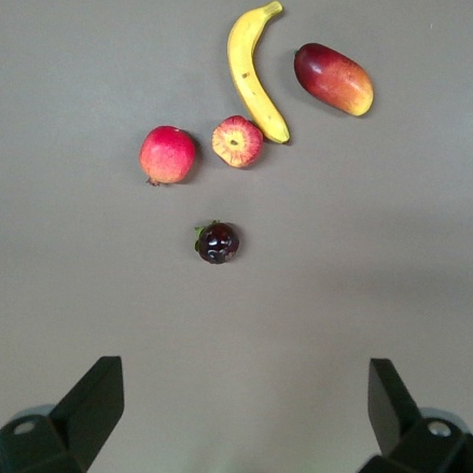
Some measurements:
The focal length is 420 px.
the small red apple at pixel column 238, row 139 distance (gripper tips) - 0.43 m.
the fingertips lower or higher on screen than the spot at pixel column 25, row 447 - Higher.
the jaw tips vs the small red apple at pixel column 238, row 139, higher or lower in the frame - Lower.
